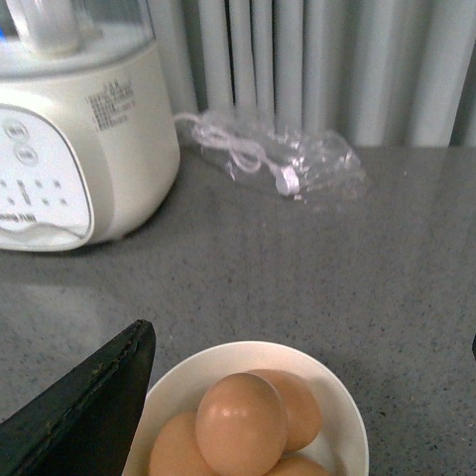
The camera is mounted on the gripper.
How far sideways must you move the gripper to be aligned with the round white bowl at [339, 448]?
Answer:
26 mm right
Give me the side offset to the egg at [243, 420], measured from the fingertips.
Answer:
21 mm left
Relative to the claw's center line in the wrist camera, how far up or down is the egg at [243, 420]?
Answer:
77 mm down
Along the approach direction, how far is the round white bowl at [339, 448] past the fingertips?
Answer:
47 mm
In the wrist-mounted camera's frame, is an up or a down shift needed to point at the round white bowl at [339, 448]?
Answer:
down
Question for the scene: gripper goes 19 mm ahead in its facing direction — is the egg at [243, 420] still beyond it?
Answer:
yep
